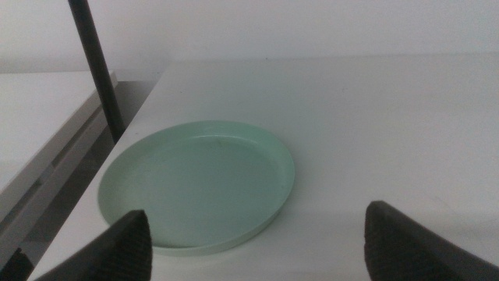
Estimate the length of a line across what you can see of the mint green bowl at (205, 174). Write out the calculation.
True size ≈ 18.3 cm
Edge pixels: (100, 208), (293, 169)
Size in the image = √((293 - 100)² + (208 - 169)²) = 197 px
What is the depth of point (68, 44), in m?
0.623
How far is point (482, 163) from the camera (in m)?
0.359
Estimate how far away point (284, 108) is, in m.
0.483
